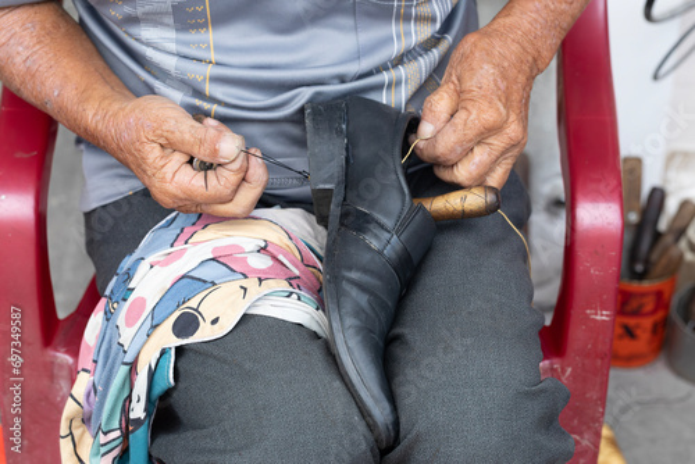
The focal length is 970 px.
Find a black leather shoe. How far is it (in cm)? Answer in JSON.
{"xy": [364, 239], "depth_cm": 71.5}
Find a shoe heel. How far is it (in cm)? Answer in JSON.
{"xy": [325, 153], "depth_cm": 73.1}
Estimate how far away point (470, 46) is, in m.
0.805
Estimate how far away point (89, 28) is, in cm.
84.0
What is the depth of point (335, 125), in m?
0.739
